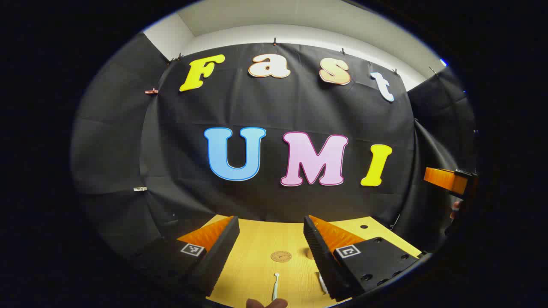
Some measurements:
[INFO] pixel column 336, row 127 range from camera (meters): 0.678
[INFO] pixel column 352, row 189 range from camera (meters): 0.706
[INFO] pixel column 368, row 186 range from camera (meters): 0.702
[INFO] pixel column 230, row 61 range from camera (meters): 0.657
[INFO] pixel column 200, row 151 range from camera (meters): 0.679
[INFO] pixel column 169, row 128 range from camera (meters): 0.657
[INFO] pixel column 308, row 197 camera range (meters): 0.723
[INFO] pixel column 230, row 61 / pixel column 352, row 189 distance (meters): 1.210
